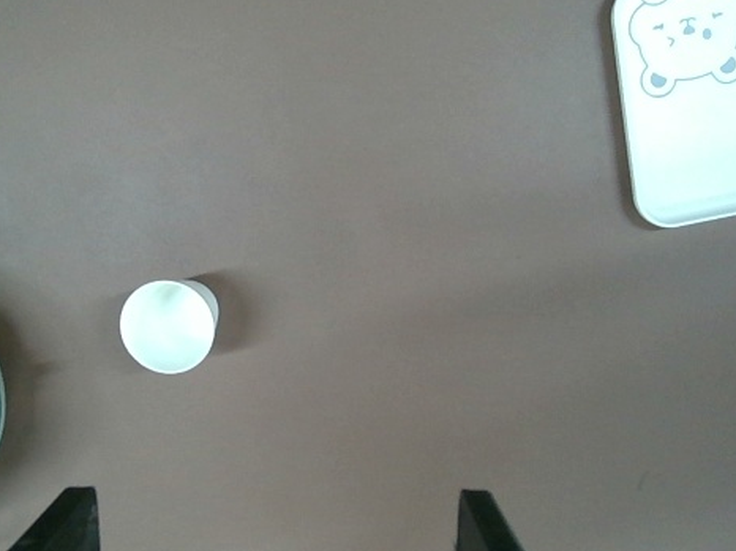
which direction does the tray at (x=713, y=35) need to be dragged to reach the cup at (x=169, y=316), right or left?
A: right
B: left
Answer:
B
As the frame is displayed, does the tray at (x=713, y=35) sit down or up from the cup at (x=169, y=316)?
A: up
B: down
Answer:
A
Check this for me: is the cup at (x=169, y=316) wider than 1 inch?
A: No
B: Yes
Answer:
B
